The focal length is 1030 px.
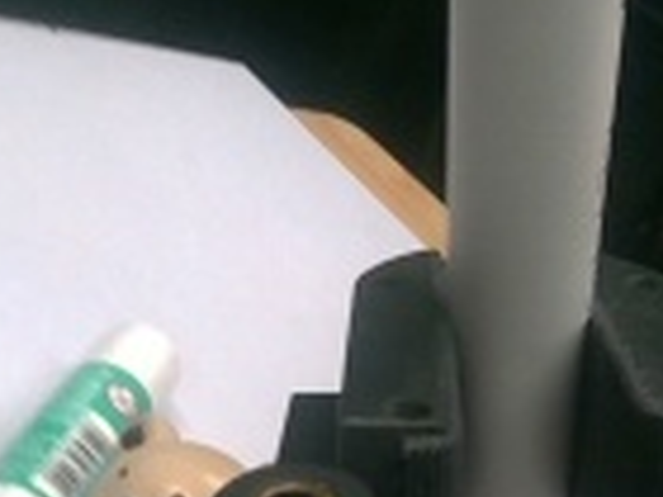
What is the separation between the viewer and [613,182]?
1.519 meters

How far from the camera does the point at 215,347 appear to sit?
359 millimetres

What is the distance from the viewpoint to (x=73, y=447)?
9.80 inches

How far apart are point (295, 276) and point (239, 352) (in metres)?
0.073

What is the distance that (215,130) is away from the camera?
526 millimetres

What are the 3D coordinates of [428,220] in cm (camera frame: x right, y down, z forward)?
(5.8, -1.7, 60.8)

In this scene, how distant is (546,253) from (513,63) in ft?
0.047

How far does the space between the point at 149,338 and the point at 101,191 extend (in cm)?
13.2

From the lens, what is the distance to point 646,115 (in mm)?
1467

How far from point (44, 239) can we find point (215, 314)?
0.065 meters

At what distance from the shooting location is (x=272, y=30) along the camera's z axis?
151.3cm

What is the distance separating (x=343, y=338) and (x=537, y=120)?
0.337 metres

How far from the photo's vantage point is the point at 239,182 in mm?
485

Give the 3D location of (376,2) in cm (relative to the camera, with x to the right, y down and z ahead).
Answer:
(6.8, -35.8, 151.0)

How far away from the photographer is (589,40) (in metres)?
0.069

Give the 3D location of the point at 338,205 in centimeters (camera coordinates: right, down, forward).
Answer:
(0.4, -2.1, 51.4)

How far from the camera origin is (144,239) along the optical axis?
40.0 cm
